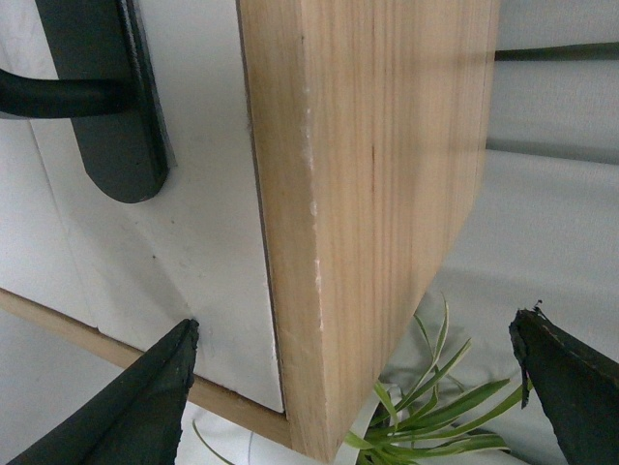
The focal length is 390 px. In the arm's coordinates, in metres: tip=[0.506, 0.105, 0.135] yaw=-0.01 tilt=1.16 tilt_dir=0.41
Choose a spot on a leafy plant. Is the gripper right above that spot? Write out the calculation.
Leafy plant: at (426, 412)
Spot straight below the gripper: (340, 323)
Gap right in the picture ≈ 0.339 m
Gap up in the picture ≈ -0.223 m
Picture right, in the arm's axes = (cos(yaw), sin(yaw)) = (cos(-0.01), sin(-0.01)) = (1.000, -0.010)
Picture up, in the arm's axes = (-sin(yaw), cos(yaw)) = (0.010, 1.000)
Move = gap right * picture right + gap up * picture up = 0.339 * (1.000, -0.010) + (-0.223) * (0.010, 1.000) = (0.337, -0.226) m
Goal = tip + move = (0.506, 0.105) + (0.337, -0.226) = (0.843, -0.121) m
Distance to move = sqrt(0.337^2 + (-0.226)^2) = 0.406 m
Lined up (within 0.02 m)? 0.406 >= 0.02, so no
